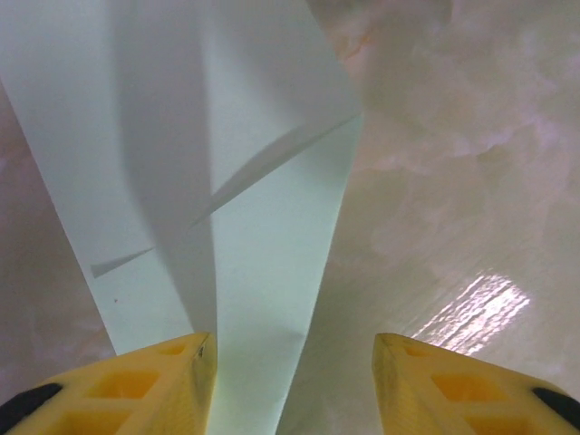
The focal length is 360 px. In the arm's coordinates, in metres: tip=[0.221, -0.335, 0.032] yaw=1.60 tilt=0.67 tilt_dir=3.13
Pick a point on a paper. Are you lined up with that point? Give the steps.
Paper: at (190, 127)
Going straight down, the gripper lands at: (292, 319)
Gap right in the picture ≈ -0.035 m
Gap up in the picture ≈ 0.063 m
Picture right, in the arm's axes = (cos(yaw), sin(yaw)) = (cos(1.60), sin(1.60)) = (-0.029, 1.000)
Picture up, in the arm's axes = (-sin(yaw), cos(yaw)) = (-1.000, -0.029)
Move = gap right × picture right + gap up × picture up = -0.035 × (-0.029, 1.000) + 0.063 × (-1.000, -0.029) = (-0.062, -0.037) m
New position = tip + move = (0.221, -0.335) + (-0.062, -0.037) = (0.159, -0.372) m
Length of the move = √((-0.062)² + (-0.037)²) = 0.072 m
Lined up (within 0.02 m)? 0.072 ≥ 0.02, so no
